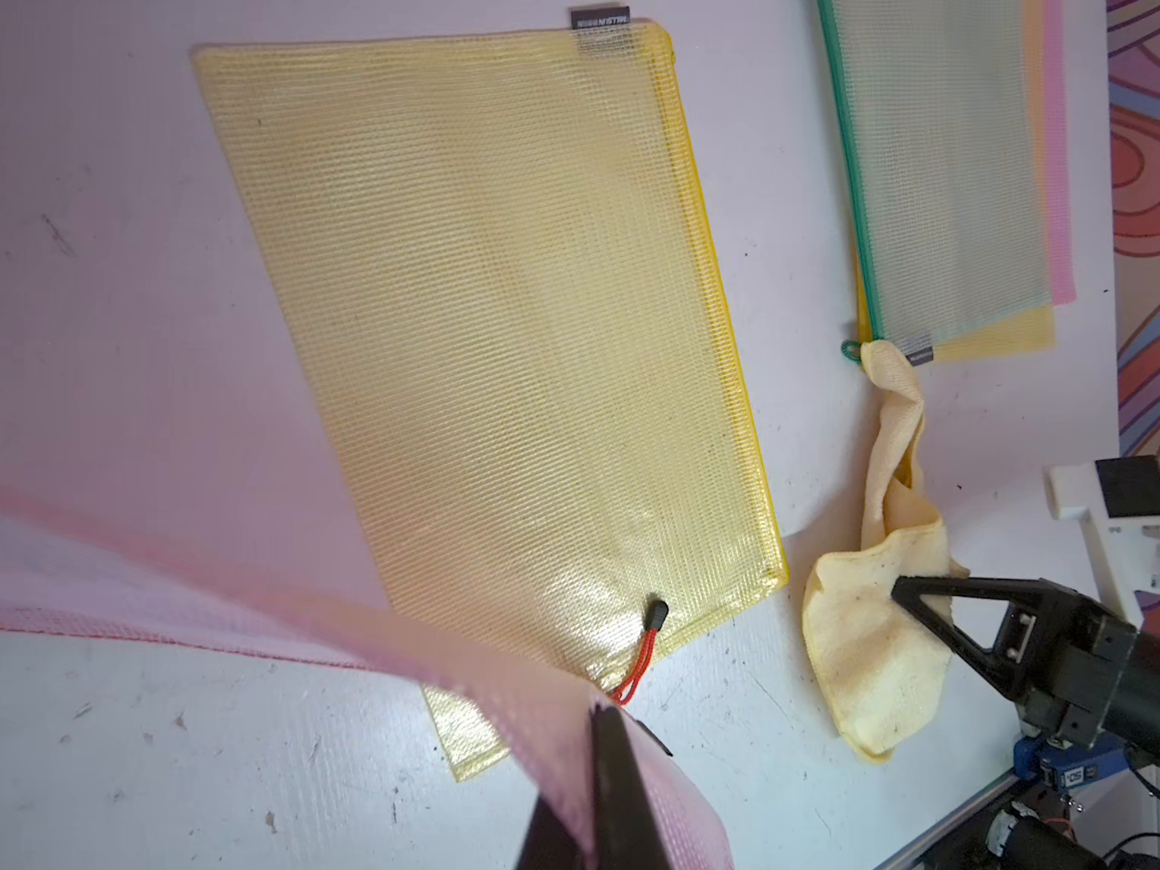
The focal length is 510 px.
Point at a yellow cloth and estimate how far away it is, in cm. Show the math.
Position in the image: (879, 659)
Edges: (854, 750), (920, 390)
Apparent span = √((920 − 854)² + (750 − 390)²) = 366 px
Actual span ≈ 24.0 cm
Depth = focal length × actual span / apparent span = 510 × 24.0 / 366 = 33.4 cm
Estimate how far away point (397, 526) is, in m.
0.25
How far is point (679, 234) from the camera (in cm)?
30.6
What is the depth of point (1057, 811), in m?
0.49
